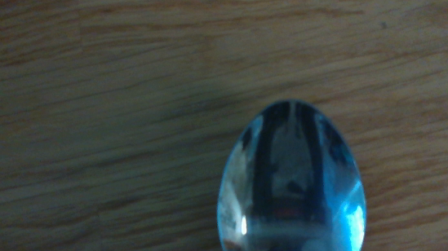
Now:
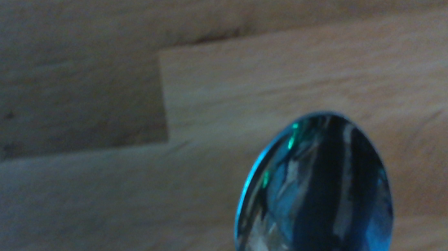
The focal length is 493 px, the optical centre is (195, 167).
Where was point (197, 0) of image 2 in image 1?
out of view
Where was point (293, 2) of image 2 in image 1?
out of view
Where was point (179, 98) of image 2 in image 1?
out of view
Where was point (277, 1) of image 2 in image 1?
out of view
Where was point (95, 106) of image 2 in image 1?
out of view
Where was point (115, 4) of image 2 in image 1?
out of view
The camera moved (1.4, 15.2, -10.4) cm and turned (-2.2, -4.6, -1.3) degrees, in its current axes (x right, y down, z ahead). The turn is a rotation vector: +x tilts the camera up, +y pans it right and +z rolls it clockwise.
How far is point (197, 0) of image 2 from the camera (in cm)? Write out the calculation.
Same point in image 1: out of view, so can't triangulate
Depth by eye ≈ 23.4 cm
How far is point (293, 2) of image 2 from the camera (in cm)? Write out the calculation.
Same point in image 1: out of view, so can't triangulate
Depth by eye ≈ 22.9 cm
